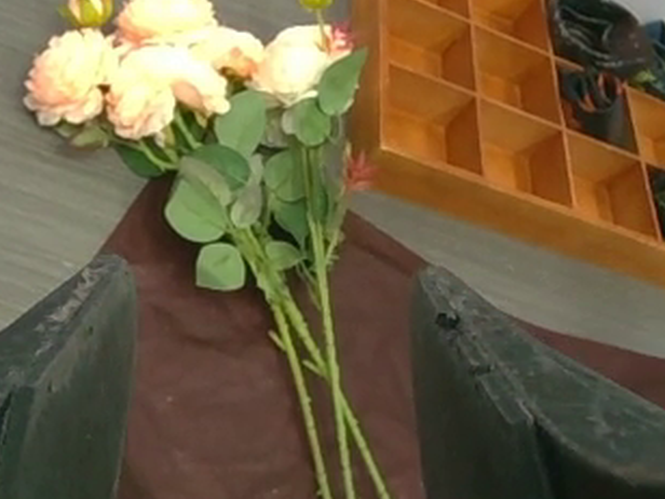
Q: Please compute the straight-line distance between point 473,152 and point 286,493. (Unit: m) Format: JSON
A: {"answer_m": 0.312}
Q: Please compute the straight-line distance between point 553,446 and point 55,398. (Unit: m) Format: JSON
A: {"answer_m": 0.050}
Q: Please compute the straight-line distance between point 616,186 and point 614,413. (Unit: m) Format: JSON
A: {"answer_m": 0.742}
